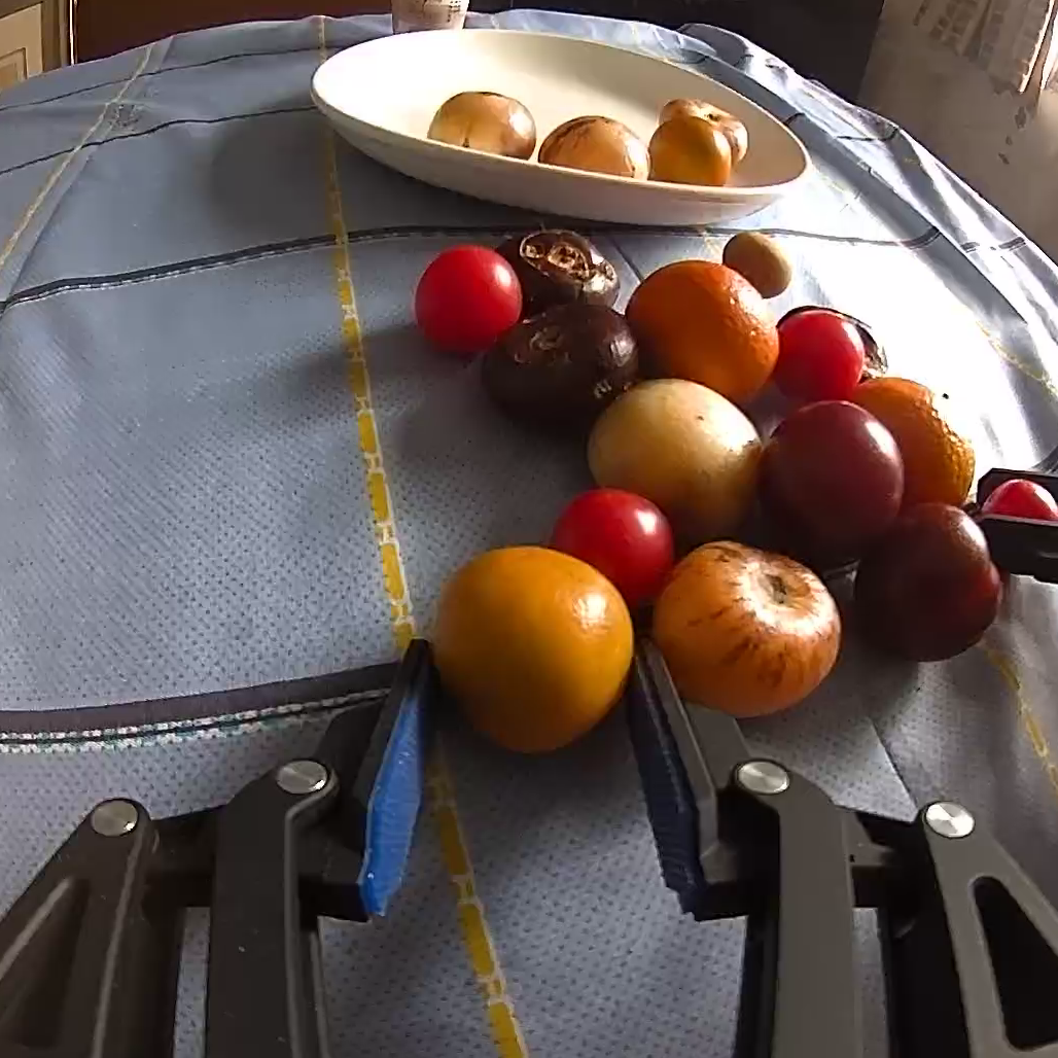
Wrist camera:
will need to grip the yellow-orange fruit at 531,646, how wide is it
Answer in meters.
roughly 0.034 meters
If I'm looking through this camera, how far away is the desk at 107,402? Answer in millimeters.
roughly 157 millimeters
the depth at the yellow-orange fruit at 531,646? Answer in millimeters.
roughly 100 millimeters
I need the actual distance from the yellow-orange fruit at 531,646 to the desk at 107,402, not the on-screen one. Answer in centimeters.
roughly 14.8 centimeters
